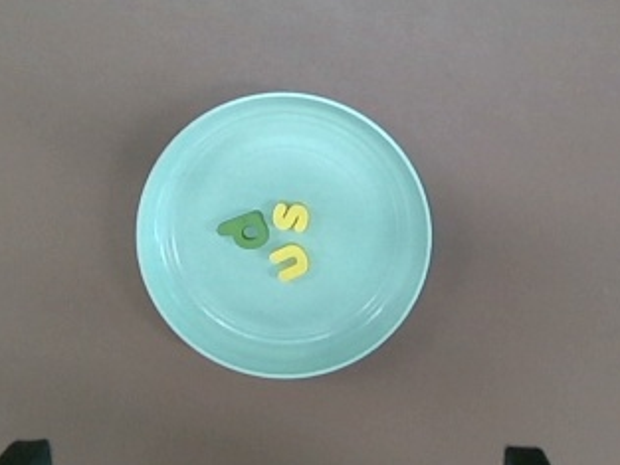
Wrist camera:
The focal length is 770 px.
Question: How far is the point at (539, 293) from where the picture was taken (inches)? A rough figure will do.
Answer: 22

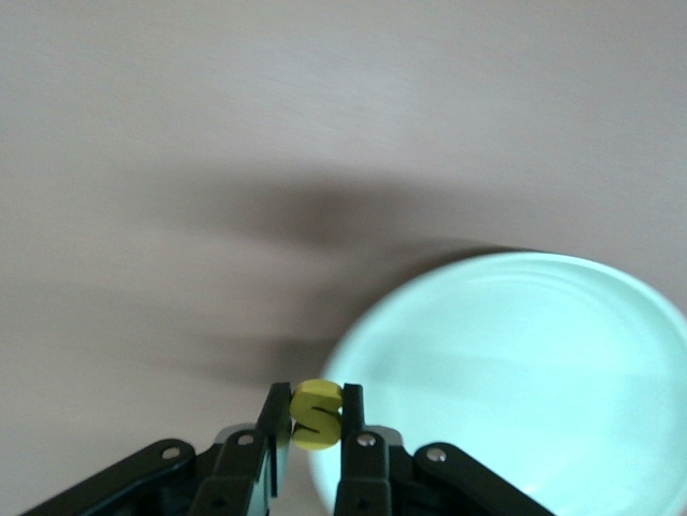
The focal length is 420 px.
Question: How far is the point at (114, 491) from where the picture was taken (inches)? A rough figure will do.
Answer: 4

